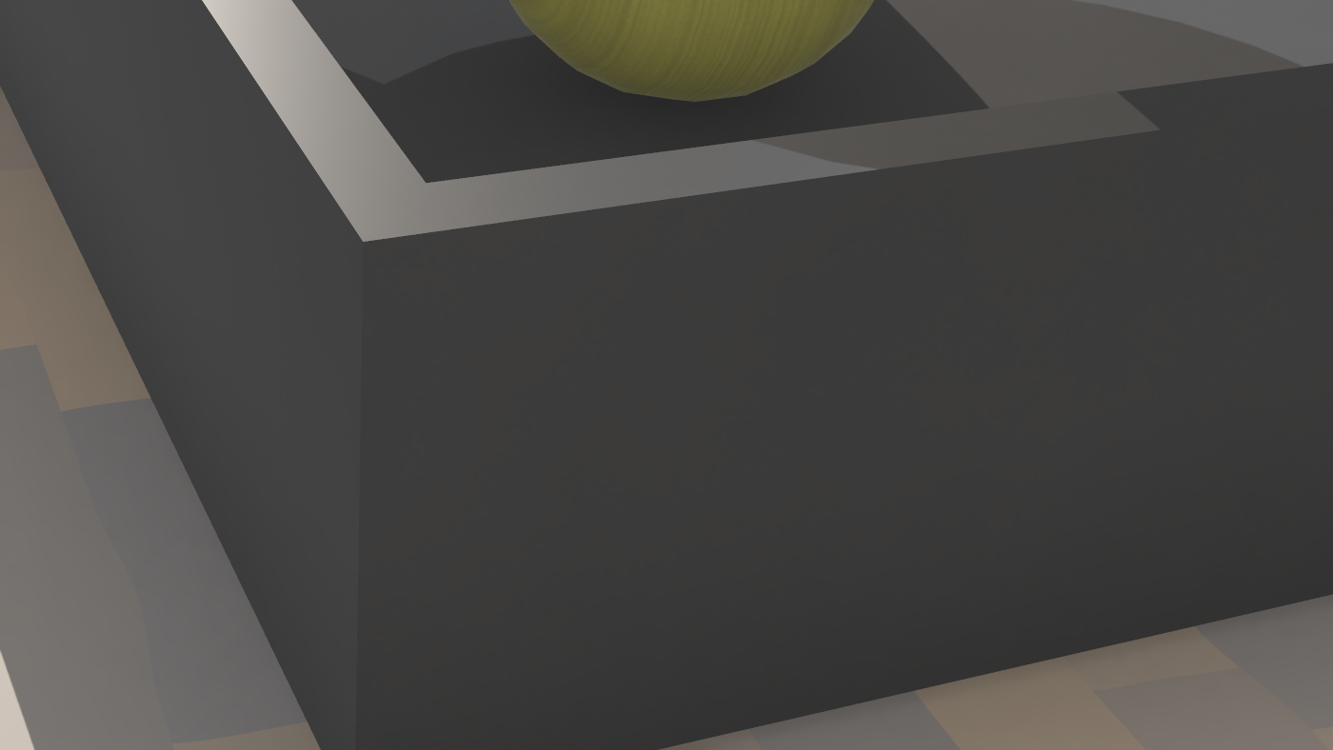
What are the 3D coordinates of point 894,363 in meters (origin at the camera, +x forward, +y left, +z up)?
(0.286, -0.026, 0.001)

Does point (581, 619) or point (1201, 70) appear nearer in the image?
point (581, 619)

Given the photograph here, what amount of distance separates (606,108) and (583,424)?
0.178m

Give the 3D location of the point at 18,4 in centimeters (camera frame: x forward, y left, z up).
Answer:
(40.9, 10.4, 6.0)

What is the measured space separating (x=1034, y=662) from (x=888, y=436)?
48mm

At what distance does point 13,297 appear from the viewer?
15.13 inches

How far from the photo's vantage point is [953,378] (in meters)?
0.291

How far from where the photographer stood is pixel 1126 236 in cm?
29.1

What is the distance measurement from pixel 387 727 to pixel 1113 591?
96 mm

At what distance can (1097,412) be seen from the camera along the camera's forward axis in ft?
0.997

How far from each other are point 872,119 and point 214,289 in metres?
0.167

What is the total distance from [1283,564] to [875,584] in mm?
63

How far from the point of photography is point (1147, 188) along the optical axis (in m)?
0.288

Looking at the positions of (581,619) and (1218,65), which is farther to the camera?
(1218,65)

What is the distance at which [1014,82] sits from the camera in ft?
1.524

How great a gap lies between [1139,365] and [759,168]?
61 millimetres

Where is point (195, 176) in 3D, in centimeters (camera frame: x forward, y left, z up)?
(31.2, 5.8, 2.4)

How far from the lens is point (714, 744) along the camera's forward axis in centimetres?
30.8

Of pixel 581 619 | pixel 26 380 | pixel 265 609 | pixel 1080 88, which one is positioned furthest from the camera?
pixel 1080 88

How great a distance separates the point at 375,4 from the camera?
47.3 centimetres

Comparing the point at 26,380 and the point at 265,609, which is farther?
the point at 26,380

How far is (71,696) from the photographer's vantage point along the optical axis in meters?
0.307

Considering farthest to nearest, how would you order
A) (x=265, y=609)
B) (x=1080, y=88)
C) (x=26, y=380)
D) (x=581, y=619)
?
1. (x=1080, y=88)
2. (x=26, y=380)
3. (x=265, y=609)
4. (x=581, y=619)
